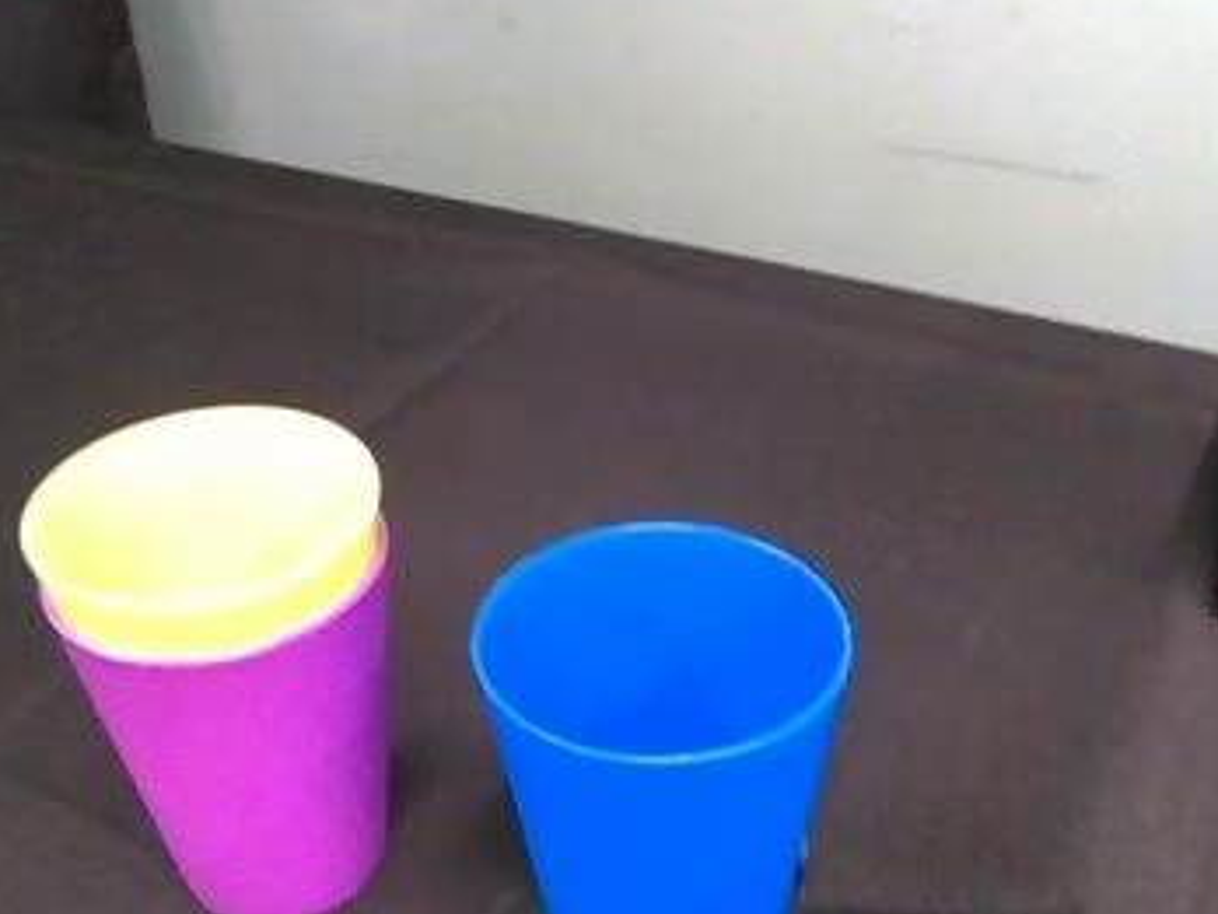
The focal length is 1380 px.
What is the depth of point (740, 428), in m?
0.444
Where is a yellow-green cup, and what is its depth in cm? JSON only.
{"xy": [211, 530], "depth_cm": 28.2}
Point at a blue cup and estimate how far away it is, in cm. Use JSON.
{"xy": [663, 663], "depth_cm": 27.2}
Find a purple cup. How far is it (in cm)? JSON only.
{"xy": [250, 751], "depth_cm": 24.8}
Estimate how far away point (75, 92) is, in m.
0.849
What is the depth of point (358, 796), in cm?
27.7
